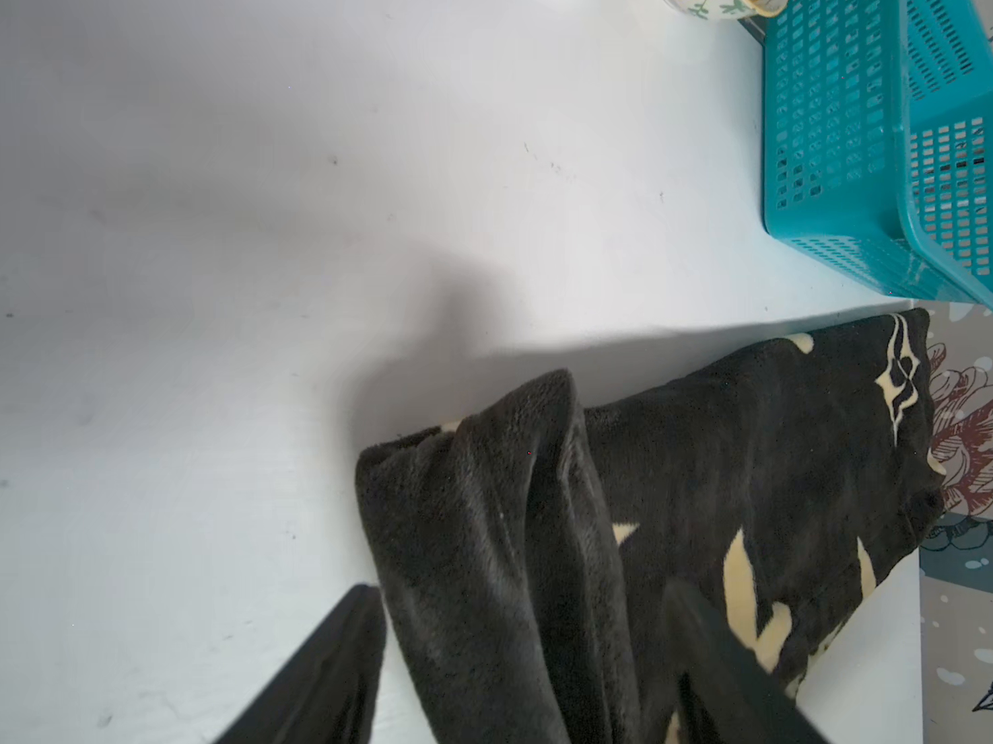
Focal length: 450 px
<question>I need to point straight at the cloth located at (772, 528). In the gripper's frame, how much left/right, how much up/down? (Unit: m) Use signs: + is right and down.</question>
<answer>[0.175, 0.169]</answer>
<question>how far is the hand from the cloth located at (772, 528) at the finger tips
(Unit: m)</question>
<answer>0.299</answer>
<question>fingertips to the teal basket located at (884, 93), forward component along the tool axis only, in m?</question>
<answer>0.267</answer>
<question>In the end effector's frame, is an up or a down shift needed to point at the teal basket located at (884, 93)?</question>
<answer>up</answer>
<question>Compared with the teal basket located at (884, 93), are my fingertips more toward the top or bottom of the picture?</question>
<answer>bottom</answer>
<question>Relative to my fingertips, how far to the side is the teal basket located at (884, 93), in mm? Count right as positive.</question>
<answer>228</answer>
